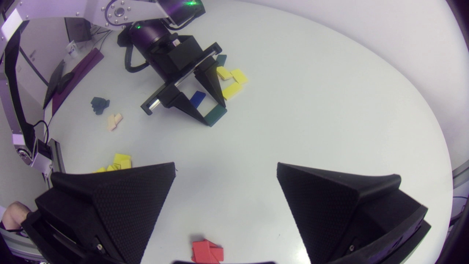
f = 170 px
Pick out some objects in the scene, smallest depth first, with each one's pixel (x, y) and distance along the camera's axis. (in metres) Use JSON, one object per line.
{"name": "red block", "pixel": [202, 254], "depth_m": 0.167}
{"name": "red block", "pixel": [217, 252], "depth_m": 0.177}
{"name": "yellow block", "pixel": [125, 164], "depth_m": 0.254}
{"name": "yellow block", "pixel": [118, 157], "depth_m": 0.269}
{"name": "blue block", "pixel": [197, 98], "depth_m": 0.315}
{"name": "yellow block", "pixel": [234, 88], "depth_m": 0.317}
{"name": "yellow block", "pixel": [239, 76], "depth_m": 0.331}
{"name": "yellow block", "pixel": [221, 71], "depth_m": 0.343}
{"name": "blue block", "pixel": [221, 59], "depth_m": 0.369}

